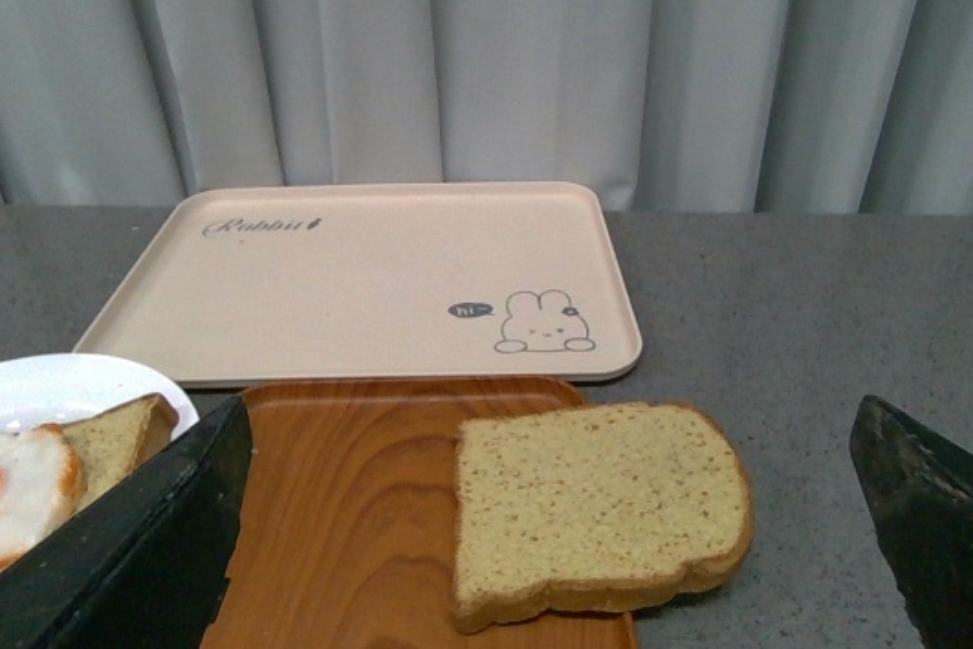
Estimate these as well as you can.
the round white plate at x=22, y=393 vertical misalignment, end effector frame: 21.9 centimetres down.
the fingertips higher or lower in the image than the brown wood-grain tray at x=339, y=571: Higher.
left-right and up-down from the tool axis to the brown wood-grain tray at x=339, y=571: 7.5 centimetres to the left, then 23.8 centimetres down.
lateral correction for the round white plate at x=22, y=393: Left.
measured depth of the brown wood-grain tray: 34.8 centimetres.
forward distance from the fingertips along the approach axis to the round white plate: 25.3 centimetres.
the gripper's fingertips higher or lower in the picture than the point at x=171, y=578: Higher.
